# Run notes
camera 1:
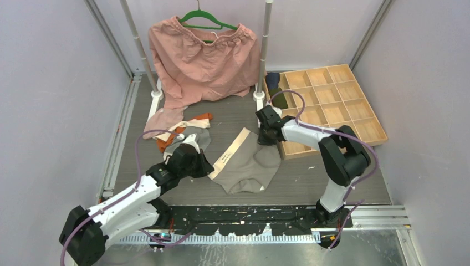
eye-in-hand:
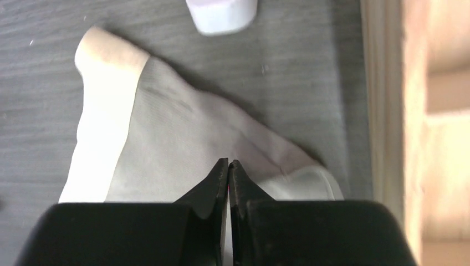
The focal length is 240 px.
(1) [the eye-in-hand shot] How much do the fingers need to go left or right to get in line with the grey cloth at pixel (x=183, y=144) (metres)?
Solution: 0.030 left
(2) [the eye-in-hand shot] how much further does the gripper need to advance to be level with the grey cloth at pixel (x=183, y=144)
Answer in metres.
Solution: 0.019
